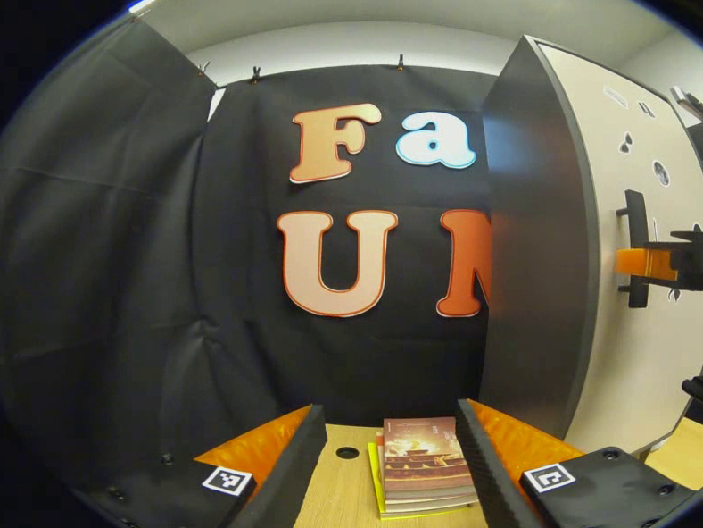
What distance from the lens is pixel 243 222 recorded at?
84.0 centimetres

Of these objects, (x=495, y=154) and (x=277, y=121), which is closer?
(x=495, y=154)

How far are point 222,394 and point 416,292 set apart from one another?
692 millimetres

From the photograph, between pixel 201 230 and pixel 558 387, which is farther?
pixel 201 230

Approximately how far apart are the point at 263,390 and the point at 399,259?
619 mm

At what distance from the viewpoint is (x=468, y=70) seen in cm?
79.2

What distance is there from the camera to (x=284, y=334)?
2.656ft

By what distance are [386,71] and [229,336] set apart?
44.11 inches

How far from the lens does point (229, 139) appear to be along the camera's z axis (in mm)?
825

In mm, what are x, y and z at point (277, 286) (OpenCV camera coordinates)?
(-219, 71, 822)

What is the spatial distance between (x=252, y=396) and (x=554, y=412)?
32.22 inches

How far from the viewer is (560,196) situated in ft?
0.969

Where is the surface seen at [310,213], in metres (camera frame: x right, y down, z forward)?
(-0.120, -0.163, 0.805)

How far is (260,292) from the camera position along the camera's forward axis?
83.0cm

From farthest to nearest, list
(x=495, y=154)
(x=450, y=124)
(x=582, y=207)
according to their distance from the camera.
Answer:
(x=450, y=124)
(x=495, y=154)
(x=582, y=207)

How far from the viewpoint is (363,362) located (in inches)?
30.60

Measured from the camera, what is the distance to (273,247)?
82.7cm

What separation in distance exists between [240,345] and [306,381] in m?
0.233

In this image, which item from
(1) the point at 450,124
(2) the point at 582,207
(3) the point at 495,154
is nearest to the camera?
(2) the point at 582,207

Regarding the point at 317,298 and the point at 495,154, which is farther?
the point at 317,298

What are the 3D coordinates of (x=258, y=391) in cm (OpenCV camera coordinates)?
(-30.8, 44.2, 79.2)

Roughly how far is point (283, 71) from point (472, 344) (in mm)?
1261

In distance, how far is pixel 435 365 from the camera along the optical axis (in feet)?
2.465
